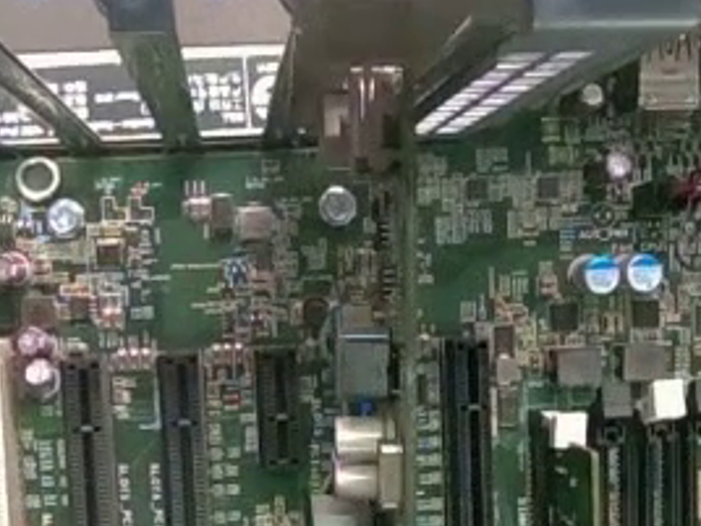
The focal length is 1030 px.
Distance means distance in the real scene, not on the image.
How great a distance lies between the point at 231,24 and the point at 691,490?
0.531ft

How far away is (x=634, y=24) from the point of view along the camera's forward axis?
12.1cm

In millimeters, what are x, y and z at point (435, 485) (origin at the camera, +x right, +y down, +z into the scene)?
(19, 49, 226)

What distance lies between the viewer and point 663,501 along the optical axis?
231mm

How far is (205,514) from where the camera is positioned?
221 millimetres

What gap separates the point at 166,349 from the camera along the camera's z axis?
8.71 inches

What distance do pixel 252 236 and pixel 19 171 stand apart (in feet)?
0.168

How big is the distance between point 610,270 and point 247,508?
0.094 metres

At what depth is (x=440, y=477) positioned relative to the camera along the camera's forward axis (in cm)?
22.6

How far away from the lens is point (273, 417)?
0.714ft

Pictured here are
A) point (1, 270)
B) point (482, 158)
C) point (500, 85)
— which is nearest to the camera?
point (500, 85)

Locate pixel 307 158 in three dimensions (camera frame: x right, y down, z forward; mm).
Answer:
(-10, -22, 226)

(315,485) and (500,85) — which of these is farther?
(315,485)

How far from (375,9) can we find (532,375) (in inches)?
5.03

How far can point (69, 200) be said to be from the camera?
21.8 centimetres

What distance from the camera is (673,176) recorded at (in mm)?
230

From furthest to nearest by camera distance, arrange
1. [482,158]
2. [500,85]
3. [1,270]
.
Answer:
[482,158], [1,270], [500,85]

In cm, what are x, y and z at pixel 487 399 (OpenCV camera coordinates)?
(3.0, 3.0, 22.6)

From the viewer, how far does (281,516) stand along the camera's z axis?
224 mm

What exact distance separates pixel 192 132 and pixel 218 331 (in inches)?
1.78

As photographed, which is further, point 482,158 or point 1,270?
point 482,158

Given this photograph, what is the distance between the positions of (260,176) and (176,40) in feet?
0.330

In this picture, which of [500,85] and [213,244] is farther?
[213,244]
